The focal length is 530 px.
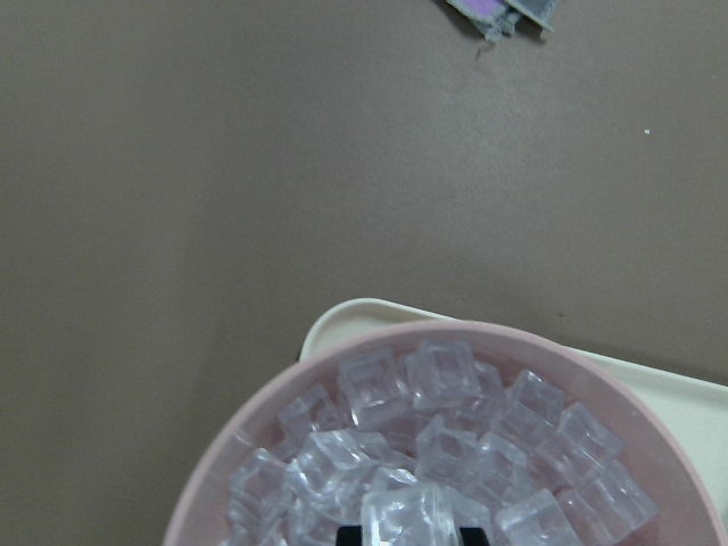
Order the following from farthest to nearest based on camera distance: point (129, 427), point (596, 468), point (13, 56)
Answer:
point (13, 56) > point (129, 427) > point (596, 468)

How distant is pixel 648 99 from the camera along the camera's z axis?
0.318 m

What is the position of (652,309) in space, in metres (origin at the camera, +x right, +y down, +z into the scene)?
(0.163, 0.022, 0.298)

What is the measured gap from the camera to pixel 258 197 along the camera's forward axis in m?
0.297

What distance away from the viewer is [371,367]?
20.9cm

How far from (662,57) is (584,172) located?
0.304 ft

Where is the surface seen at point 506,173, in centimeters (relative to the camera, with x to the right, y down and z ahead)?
(8.2, -5.7, 30.6)

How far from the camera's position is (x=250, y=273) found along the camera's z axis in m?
0.291

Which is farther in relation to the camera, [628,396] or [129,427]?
[129,427]

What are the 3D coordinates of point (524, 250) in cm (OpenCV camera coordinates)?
(9.1, -1.2, 30.0)

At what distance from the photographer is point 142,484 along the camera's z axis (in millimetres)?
272

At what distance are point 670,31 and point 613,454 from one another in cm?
26.6

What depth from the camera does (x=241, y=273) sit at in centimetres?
29.0

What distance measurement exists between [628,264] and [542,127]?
3.70 inches

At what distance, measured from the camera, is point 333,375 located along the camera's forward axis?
21.1 centimetres

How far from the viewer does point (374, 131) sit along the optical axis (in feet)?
1.005

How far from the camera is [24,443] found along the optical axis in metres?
0.272

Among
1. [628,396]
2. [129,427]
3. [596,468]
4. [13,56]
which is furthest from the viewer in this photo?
[13,56]

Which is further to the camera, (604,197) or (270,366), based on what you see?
(604,197)

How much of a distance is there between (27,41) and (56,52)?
0.018 metres

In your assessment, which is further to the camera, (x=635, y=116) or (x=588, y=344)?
(x=635, y=116)

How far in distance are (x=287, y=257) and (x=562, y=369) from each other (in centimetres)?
15.6

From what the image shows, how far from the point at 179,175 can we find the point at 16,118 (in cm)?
9.8
